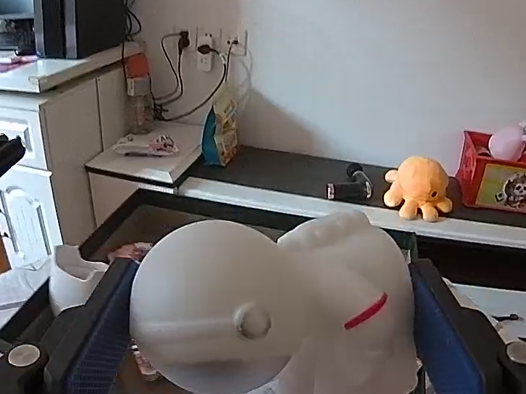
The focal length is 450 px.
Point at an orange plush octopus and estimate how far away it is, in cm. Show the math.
Pixel: (417, 187)
Endpoints: (388, 185), (448, 190)
Span in the image = sqrt((448 - 388)^2 + (190 - 185)^2) = 60 px
Actual span: about 16.4 cm
Distance = focal length * actual span / span in the image = 450 * 16.4 / 60 = 123.0 cm
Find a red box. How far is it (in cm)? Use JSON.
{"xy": [516, 174], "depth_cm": 112.8}
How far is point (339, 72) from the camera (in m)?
1.363
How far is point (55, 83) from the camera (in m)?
1.066
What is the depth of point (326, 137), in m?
1.447
